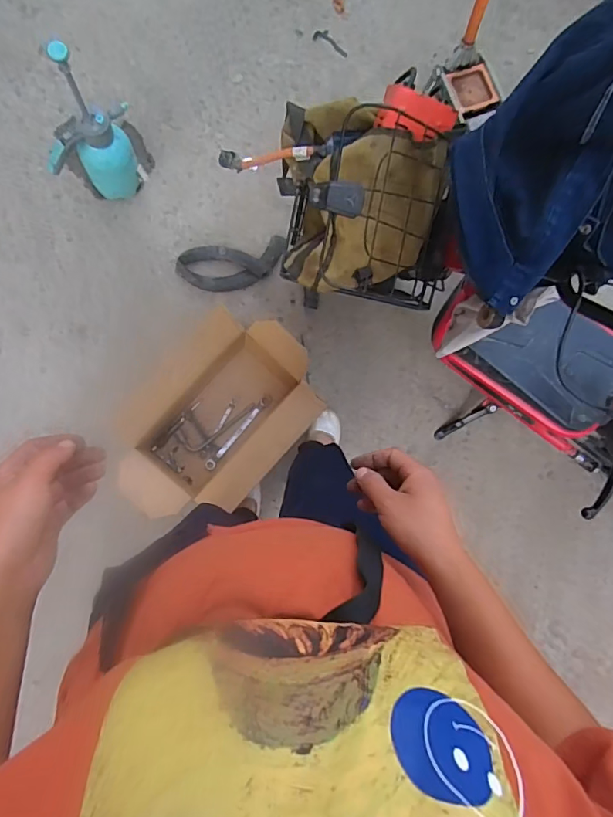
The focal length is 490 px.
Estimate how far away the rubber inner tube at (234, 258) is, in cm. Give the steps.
Edge pixels: (175, 269), (283, 254)
Actual size ≈ 31.2 cm
Size in the image = √((283 − 175)² + (269 − 254)²) = 109 px
Depth = focal length × actual size ÷ size in the image = 490 × 31.2 ÷ 109 = 140.3 cm
